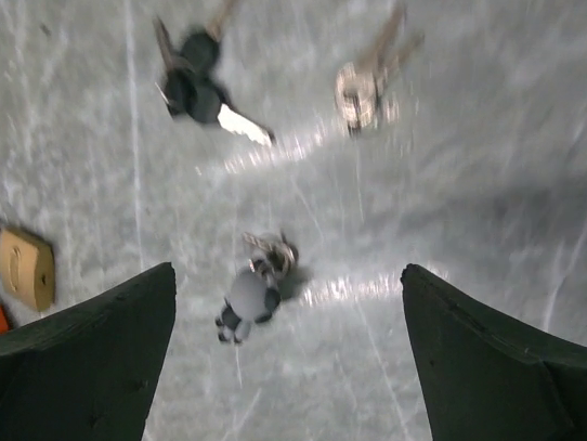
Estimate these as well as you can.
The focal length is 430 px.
From the look of it, the spot at (224, 81) is 8.5 inches from the camera.
From where the picture was taken, the spot at (522, 134) is about 6.2 inches away.
The distance between the camera and the spot at (534, 322) comes out to 6.7 inches.
Of the spot at (309, 350) and the spot at (492, 83), the lower depth value goes to the spot at (492, 83).
Measured from the camera, the spot at (341, 344) is 8.6 inches away.
Going straight from the spot at (224, 81) to the spot at (57, 56) covers 5.3 inches.
In camera coordinates, the spot at (57, 56) has a depth of 10.8 inches.
